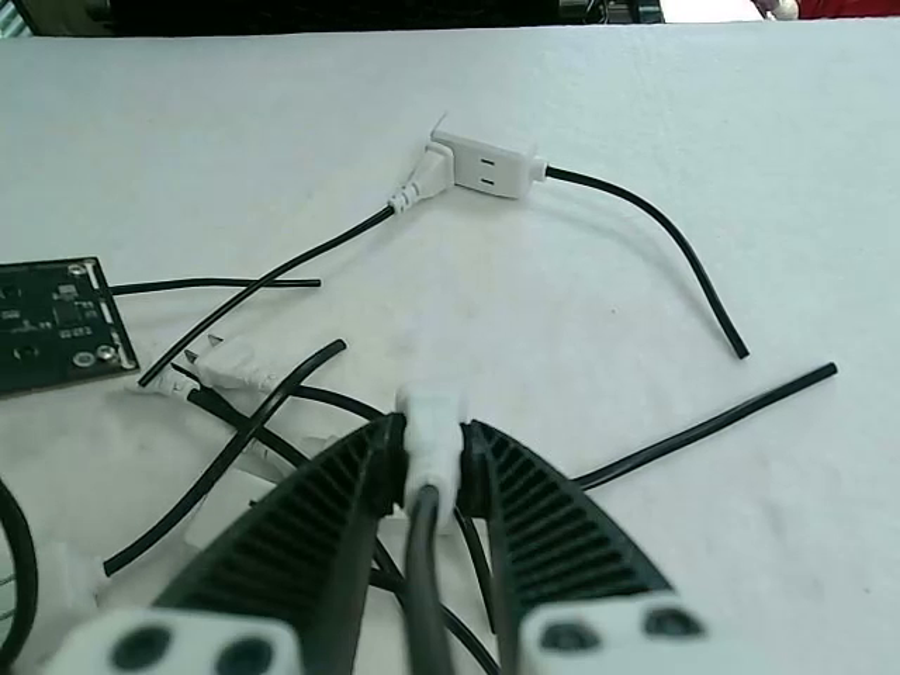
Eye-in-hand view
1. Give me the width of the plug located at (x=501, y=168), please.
Roughly 2.9 cm
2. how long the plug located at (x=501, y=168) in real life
Roughly 4.3 cm
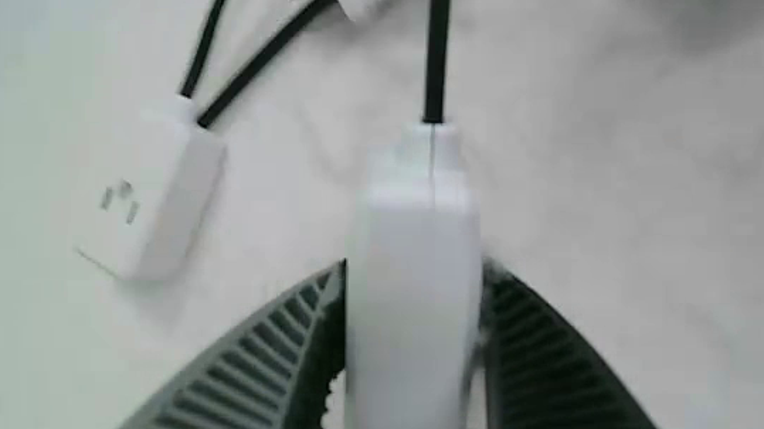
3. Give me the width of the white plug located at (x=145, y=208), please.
Roughly 3.2 cm
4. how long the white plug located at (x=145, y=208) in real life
Roughly 5.7 cm
